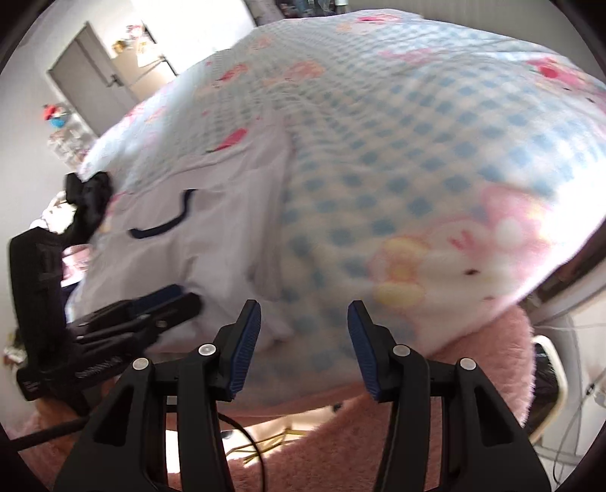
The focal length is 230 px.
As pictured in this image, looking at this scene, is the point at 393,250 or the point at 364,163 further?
the point at 364,163

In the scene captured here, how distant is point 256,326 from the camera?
10.2cm

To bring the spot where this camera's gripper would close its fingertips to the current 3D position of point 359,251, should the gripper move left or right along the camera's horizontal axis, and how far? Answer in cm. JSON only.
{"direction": "right", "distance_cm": 3.6}

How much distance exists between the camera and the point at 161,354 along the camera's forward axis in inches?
6.93

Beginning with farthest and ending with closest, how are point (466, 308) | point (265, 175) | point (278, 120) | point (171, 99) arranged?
point (171, 99) → point (278, 120) → point (265, 175) → point (466, 308)

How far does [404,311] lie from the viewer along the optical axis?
11.9cm

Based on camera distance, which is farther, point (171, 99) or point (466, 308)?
point (171, 99)

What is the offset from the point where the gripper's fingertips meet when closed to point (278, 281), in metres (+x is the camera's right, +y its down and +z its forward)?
(-0.017, -0.012, 0.033)

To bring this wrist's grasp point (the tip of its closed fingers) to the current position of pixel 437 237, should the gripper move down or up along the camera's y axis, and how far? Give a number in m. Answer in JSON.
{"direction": "up", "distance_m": 0.042}

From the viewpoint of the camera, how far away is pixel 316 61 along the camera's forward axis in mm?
420

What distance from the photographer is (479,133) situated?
0.394ft

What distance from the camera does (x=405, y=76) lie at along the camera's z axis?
0.242 meters

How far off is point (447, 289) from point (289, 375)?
0.115 metres

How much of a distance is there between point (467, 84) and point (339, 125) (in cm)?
15.7

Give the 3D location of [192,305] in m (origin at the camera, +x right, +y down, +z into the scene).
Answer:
(-0.084, 0.045, 0.161)

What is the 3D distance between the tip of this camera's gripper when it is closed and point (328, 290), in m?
0.024

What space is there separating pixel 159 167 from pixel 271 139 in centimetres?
28.1

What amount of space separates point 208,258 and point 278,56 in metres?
0.693

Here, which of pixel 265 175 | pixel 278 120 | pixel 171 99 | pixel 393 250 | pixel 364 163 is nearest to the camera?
pixel 393 250

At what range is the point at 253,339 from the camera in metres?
0.095

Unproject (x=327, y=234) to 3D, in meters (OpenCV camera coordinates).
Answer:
(0.018, -0.009, 0.163)

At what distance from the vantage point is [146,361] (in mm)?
64

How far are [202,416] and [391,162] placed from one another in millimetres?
195

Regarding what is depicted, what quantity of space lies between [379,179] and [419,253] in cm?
7.1

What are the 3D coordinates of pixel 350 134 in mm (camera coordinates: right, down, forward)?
(52, -120, 225)

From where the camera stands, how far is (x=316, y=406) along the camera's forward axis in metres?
0.138

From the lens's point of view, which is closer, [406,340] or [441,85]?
[406,340]
